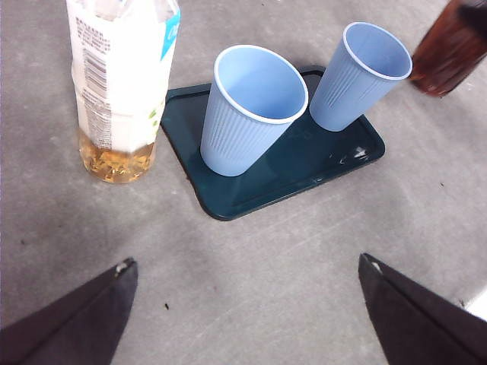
Input: How far forward along the gripper's axis does the tray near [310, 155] sit relative to the gripper's fingertips? (in mm) Use a full sentence.
Output: Looking down the gripper's axis, the fingertips are behind the tray by 301 mm.
Input: how far ahead of the gripper tips is the bottle near [122, 38] along its axis
(in mm) Use a full sentence.
Output: In the pointing direction, the distance still to close between the jaws and the bottle near [122, 38] is 100 mm.
Input: If the gripper were to line up with the bottle near [122, 38], would it shift left or right? Use a full sentence.
Output: From the hand's current position, the bottle near [122, 38] is to the left.
Input: Up or down in my own frame, to aim at the bottle near [122, 38]? Use a full sentence.
Output: As shown by the wrist cam, the gripper reaches the bottle near [122, 38] in aim by moving up.
Input: Would you say the tray is left or right of the gripper? Use a full sentence.
Output: The tray is positioned to the gripper's right.
